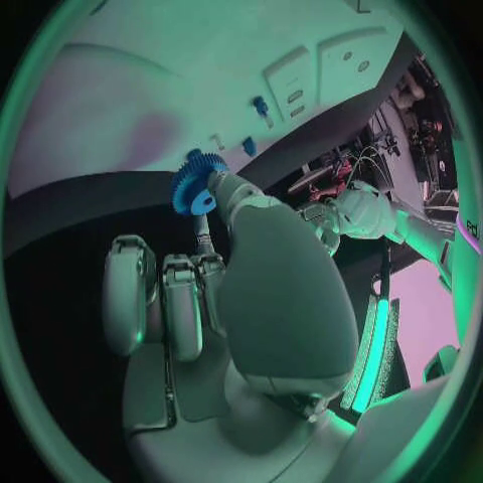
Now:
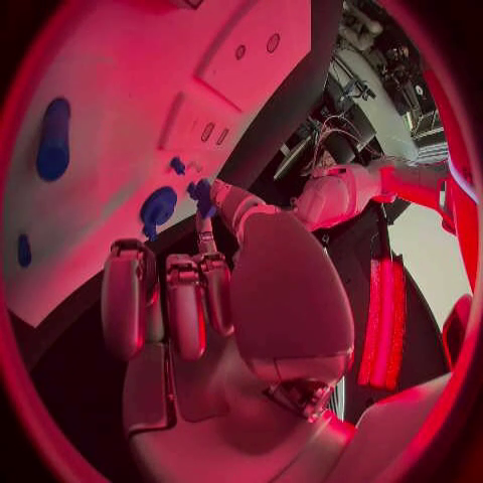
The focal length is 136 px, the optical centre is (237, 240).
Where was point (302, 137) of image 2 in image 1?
[324, 164]
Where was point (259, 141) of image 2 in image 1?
[306, 140]
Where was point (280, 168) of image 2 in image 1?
[296, 184]
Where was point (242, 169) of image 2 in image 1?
[281, 159]
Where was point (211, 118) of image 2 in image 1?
[304, 87]
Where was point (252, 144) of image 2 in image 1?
[301, 139]
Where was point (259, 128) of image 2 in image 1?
[314, 127]
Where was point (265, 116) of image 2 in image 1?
[323, 119]
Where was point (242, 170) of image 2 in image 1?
[280, 160]
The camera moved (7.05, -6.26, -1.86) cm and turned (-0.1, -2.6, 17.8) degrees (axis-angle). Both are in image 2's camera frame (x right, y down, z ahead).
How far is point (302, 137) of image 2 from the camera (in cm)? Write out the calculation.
Same point in image 1: (324, 164)
Lens distortion: too large to triangulate
Depth ≈ 124.2 cm
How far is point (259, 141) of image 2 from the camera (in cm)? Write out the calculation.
Same point in image 1: (306, 140)
Lens distortion: too large to triangulate
Depth ≈ 31.9 cm
